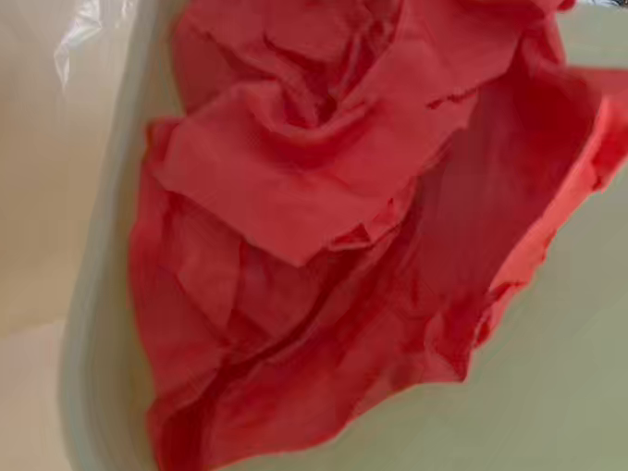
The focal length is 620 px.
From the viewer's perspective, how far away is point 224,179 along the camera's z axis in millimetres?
98

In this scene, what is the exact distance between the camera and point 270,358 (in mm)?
100

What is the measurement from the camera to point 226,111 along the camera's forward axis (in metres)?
0.10

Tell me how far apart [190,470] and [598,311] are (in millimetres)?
70

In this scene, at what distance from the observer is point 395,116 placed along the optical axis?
97mm

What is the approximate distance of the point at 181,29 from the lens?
0.394 ft

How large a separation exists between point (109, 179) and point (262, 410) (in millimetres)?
41

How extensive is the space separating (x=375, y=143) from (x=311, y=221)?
0.01 m

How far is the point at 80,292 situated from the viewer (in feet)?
0.33

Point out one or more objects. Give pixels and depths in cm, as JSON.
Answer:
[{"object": "red paper scrap", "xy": [356, 159], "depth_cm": 9.8}]

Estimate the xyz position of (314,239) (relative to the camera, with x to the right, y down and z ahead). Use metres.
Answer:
(0.001, 0.001, 0.095)

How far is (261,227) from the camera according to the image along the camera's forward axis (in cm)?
9.6

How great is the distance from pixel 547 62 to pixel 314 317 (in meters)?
0.05

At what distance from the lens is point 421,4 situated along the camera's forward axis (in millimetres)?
100

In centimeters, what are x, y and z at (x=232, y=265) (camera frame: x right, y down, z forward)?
(-1.1, 0.5, 10.0)
